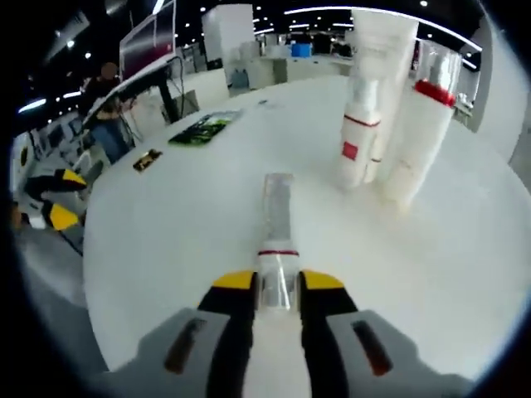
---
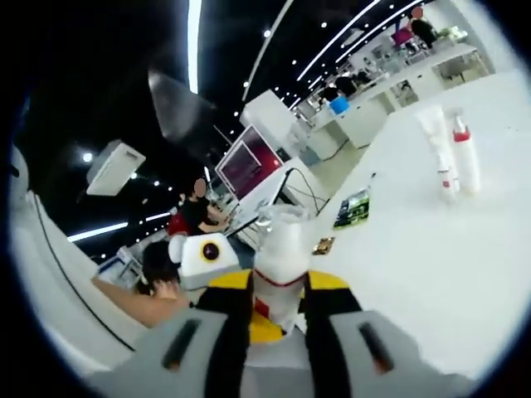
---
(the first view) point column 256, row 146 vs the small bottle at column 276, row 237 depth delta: 0.13 m
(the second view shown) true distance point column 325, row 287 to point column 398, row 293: 0.23 m
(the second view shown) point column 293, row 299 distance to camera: 0.11 m
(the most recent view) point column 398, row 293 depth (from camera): 0.20 m
